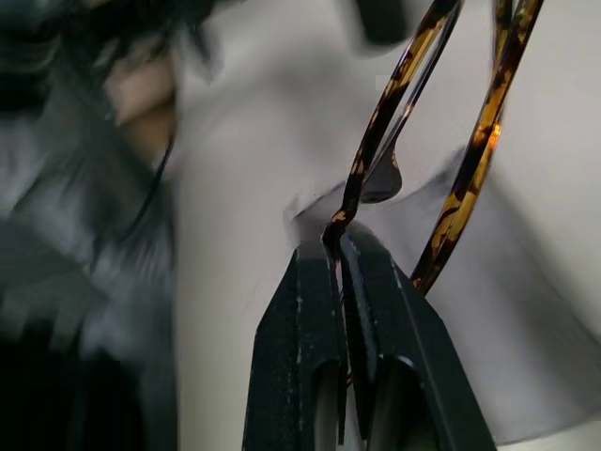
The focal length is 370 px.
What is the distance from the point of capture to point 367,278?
70 mm

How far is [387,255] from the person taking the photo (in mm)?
76

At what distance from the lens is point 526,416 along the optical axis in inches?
6.31

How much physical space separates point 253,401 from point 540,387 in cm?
16.3

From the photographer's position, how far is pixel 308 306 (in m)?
0.066

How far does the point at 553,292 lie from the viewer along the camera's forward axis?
18.0 cm

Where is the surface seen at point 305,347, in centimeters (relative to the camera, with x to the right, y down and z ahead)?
(0.1, 2.0, 5.9)

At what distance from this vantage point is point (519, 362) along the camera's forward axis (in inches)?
6.69

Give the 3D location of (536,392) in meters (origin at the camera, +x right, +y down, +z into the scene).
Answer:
(0.106, 0.075, 0.162)

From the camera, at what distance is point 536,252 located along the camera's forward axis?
0.195 metres

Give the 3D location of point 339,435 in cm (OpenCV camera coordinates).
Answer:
(0.7, 3.7, 6.4)

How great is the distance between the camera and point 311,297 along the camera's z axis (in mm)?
68

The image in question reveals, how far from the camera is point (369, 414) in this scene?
64mm
